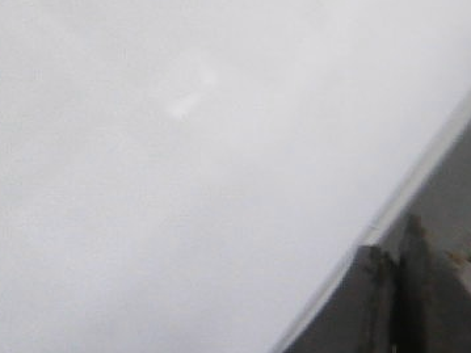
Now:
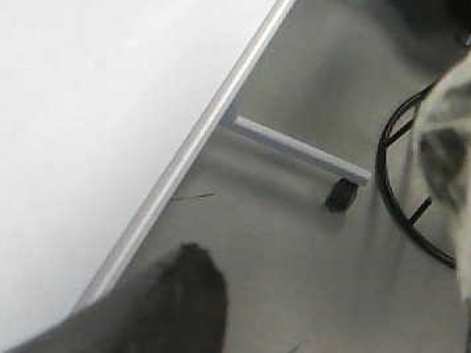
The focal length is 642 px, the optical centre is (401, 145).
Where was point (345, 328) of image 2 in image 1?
out of view
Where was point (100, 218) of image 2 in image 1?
out of view
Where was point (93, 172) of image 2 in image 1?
out of view
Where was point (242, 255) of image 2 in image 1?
out of view
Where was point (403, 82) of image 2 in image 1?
out of view
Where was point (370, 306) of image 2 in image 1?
out of view
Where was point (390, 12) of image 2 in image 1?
out of view
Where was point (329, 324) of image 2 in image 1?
out of view
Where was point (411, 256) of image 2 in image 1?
out of view
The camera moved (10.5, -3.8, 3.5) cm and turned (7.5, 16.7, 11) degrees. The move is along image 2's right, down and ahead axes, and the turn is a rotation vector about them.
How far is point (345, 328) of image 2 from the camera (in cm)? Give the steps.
Same point in image 1: out of view, so can't triangulate
Estimated depth: about 116.6 cm
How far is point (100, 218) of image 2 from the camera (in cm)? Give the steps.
Same point in image 1: out of view, so can't triangulate
Estimated depth: about 40.9 cm
